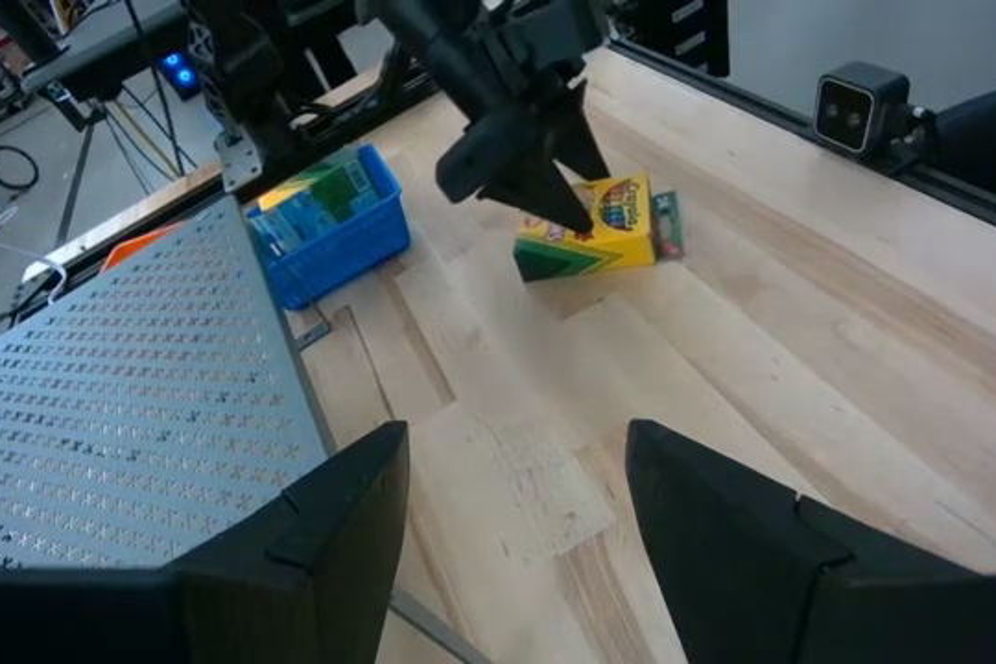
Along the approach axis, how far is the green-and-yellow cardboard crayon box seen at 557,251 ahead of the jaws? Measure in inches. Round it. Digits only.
13

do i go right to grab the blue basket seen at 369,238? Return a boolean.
false

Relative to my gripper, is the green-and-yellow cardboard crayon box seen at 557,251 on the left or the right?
right

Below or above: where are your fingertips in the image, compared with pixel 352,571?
above

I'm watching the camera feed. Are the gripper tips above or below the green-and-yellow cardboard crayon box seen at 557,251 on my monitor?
below

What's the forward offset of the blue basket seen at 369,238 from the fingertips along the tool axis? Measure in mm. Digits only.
402

